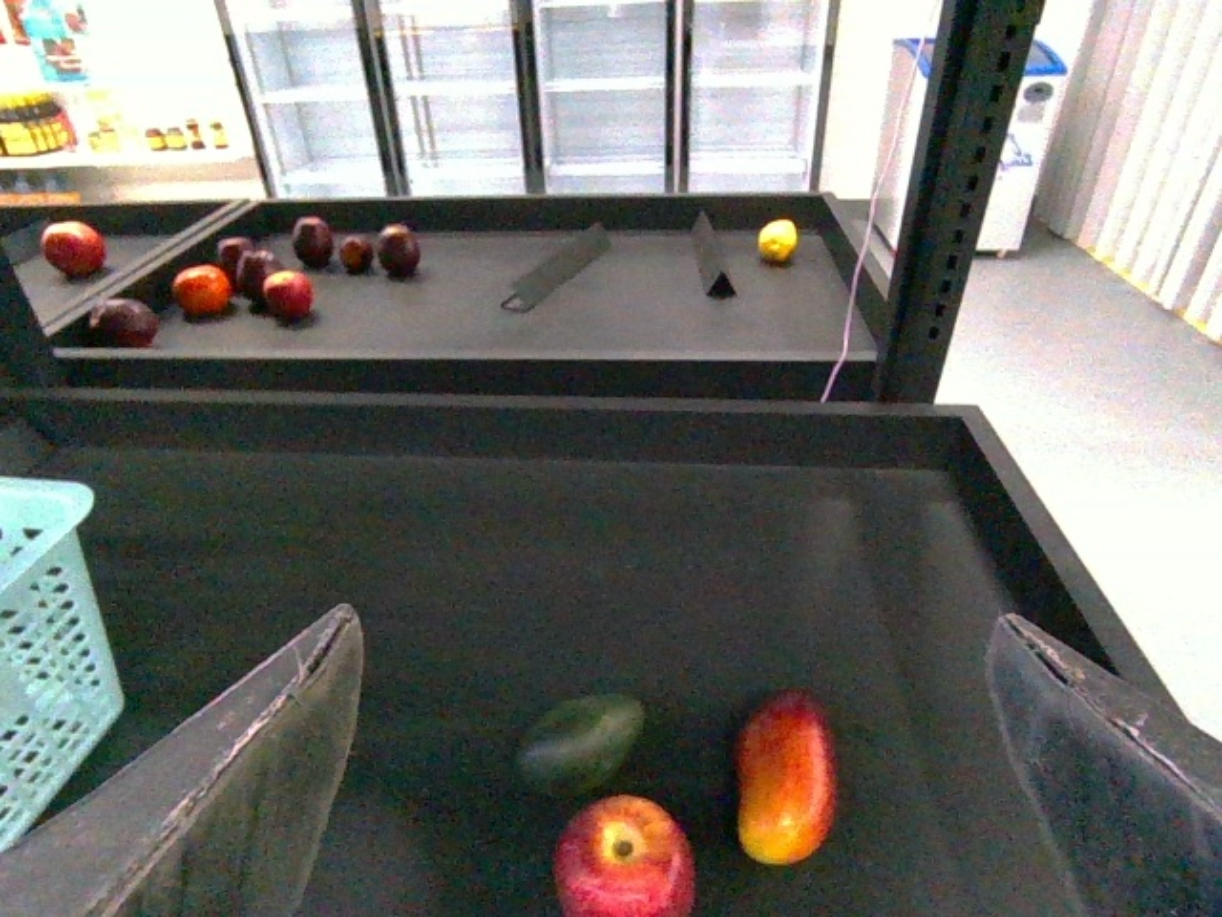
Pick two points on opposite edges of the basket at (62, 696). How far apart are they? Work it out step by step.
Actual span ~ 20.7 cm
Opposite edges: (61, 482), (61, 788)
Span in pixels = 788 - 482 = 306 px
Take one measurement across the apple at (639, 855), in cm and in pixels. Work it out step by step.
Actual span ~ 7.9 cm
Opposite edges: (554, 855), (692, 855)
Span in pixels = 692 - 554 = 138 px
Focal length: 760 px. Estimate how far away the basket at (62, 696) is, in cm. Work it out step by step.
Distance = focal length * actual span / span in pixels = 760 * 20.7 / 306 = 51.4 cm
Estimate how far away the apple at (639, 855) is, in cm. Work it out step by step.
Distance = focal length * actual span / span in pixels = 760 * 7.9 / 138 = 43.5 cm
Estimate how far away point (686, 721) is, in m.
0.553
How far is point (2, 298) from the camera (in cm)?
91.1
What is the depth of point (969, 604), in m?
0.667
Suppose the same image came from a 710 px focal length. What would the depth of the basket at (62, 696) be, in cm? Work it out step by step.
Distance = focal length * actual span / span in pixels = 710 * 20.7 / 306 = 48.0 cm
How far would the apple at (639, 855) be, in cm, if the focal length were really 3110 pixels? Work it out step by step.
Distance = focal length * actual span / span in pixels = 3110 * 7.9 / 138 = 178.0 cm
